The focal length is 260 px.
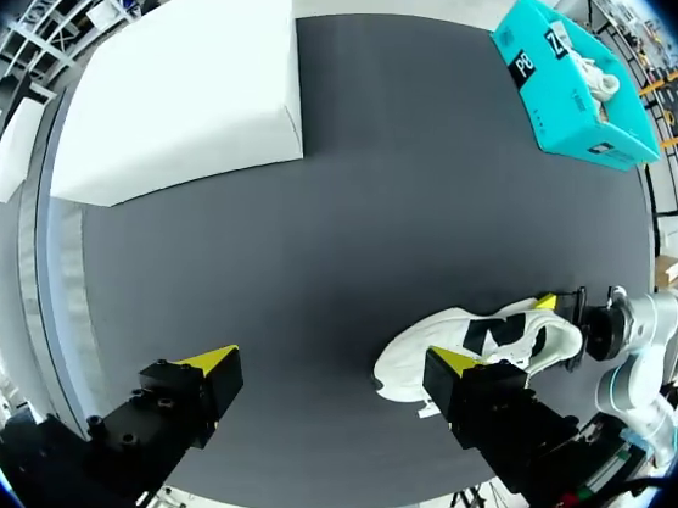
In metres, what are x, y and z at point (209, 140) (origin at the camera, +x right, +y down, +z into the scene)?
(-0.127, -0.112, 0.214)

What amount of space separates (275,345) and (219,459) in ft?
0.975

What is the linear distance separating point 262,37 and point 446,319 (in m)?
0.389

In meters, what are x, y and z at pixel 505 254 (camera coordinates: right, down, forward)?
(0.246, 0.000, 0.323)

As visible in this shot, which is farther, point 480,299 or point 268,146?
point 480,299

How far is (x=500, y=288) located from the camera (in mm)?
324

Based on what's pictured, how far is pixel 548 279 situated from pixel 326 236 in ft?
1.217

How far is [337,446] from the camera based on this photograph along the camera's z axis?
326 mm

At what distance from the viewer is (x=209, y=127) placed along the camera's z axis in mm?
188

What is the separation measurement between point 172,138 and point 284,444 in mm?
444

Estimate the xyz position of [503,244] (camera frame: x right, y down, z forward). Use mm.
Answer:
(241, -14, 323)

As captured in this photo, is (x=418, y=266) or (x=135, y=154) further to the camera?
(x=418, y=266)

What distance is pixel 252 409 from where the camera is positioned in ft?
1.071

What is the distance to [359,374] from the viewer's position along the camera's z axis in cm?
32.5

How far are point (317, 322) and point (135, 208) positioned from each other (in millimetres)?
347

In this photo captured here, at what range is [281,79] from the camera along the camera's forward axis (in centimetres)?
17.9

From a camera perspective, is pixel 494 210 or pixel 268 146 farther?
pixel 494 210

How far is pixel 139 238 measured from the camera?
1.061 ft

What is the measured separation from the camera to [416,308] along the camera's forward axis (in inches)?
12.75

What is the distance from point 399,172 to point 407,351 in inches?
8.89

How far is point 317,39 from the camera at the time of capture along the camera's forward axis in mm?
318

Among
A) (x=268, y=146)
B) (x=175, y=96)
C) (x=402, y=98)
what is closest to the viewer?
(x=175, y=96)

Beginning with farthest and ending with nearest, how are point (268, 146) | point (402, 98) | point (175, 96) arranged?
point (402, 98)
point (268, 146)
point (175, 96)
